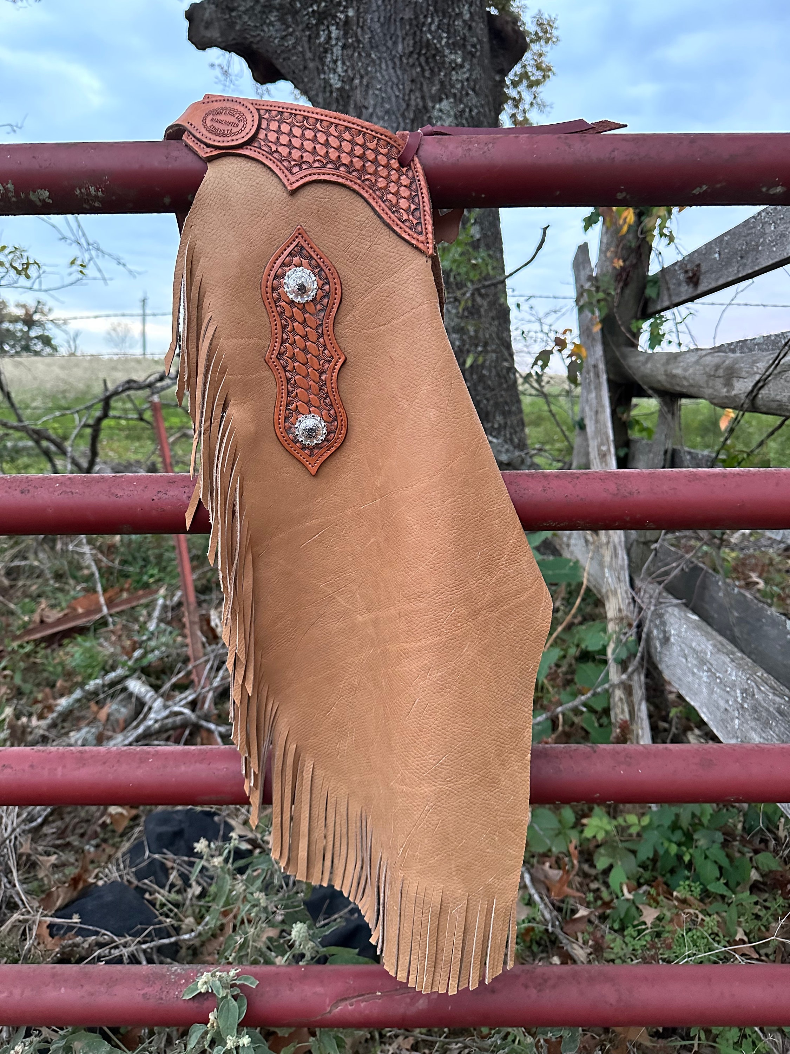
Query: Length of the round leather maker's stamp at (225, 122)? Report lengths in centimeters. Digits only.
Result: 5.7
Query: Give me the depth of the round leather maker's stamp at (225, 122). Report lengths in centimeters. Digits only.
Result: 69.7
Query: Depth to the tan leather chinks, please. Report lengths in centimeters. Digits only.
Result: 75.3
Query: Whats the length of the tan leather chinks
Report lengths in centimeters. Digits only.
Result: 79.3
Query: What's the as-the-crow-flies distance from the round leather maker's stamp at (225, 122) to the tan leather chinks at (360, 533)? Report lengths in centimeters. Digits only.
Result: 36.8
